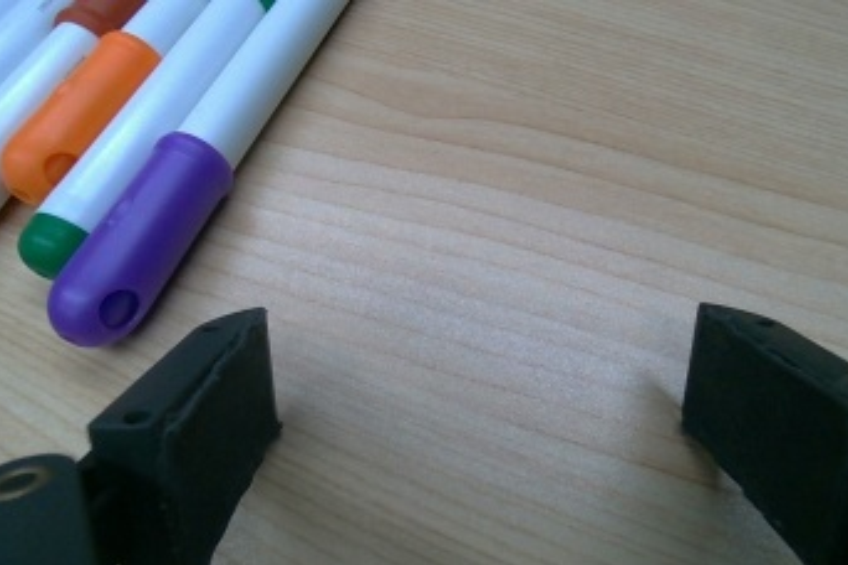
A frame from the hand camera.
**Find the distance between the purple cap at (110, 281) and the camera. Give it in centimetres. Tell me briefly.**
The purple cap at (110, 281) sits 9.6 cm from the camera.

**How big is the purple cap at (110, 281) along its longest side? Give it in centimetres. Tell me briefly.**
Measured along its longest side, the purple cap at (110, 281) is about 4.6 cm.

